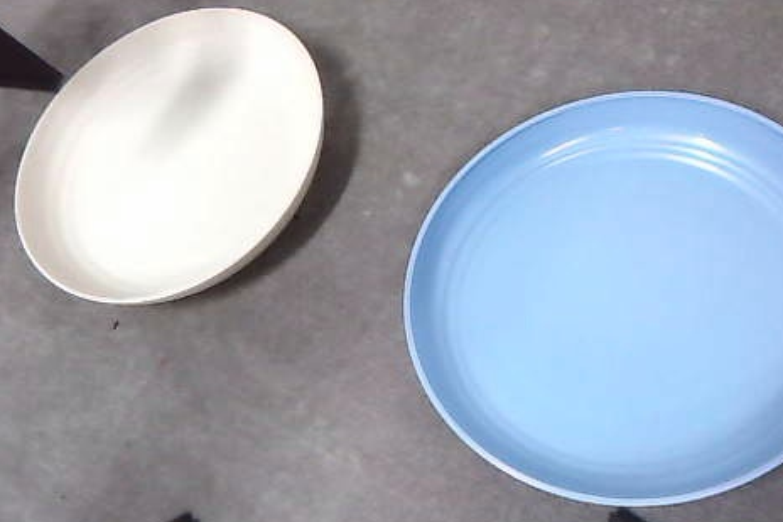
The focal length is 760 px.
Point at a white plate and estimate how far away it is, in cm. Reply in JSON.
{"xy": [171, 161], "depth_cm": 46.9}
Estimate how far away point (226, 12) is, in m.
0.47
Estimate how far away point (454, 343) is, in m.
0.37
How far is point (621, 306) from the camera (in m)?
0.36
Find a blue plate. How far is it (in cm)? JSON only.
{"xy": [643, 279], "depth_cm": 35.7}
